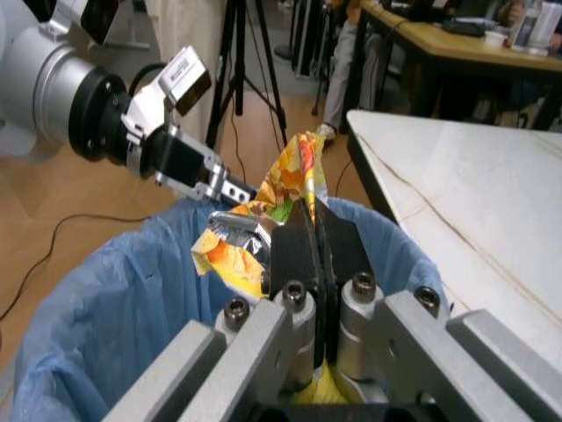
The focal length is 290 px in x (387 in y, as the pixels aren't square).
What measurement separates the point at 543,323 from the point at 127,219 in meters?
1.587

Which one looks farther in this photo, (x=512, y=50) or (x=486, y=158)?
(x=512, y=50)

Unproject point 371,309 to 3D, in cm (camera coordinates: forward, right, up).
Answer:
(9.1, 3.0, -2.4)

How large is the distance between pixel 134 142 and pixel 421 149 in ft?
1.464

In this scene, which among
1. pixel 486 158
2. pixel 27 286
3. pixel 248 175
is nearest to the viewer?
pixel 486 158

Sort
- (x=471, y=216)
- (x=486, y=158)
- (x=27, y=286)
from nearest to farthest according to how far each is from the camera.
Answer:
(x=471, y=216)
(x=486, y=158)
(x=27, y=286)

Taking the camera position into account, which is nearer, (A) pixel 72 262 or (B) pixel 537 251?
(B) pixel 537 251

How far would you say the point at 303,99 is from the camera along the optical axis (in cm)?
265.6

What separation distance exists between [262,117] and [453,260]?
7.139ft

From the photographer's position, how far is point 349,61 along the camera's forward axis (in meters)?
2.055

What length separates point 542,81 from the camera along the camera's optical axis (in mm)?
1340

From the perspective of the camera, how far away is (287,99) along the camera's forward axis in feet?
8.619

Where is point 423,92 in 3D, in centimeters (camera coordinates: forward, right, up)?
(130.5, 66.5, 39.6)

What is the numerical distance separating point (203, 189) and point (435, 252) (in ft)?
0.879

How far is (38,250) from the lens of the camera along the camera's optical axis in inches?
50.05

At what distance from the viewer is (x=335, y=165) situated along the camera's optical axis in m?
2.021

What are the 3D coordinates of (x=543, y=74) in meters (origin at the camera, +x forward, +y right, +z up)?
(1.313, 1.219, 0.459)

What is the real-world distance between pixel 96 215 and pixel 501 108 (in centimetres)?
248.0

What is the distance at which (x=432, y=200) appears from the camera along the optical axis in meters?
0.394

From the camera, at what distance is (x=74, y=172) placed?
1.666 m

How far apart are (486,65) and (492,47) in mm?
171

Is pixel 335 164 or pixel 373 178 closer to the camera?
pixel 373 178

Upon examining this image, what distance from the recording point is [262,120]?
2.348m
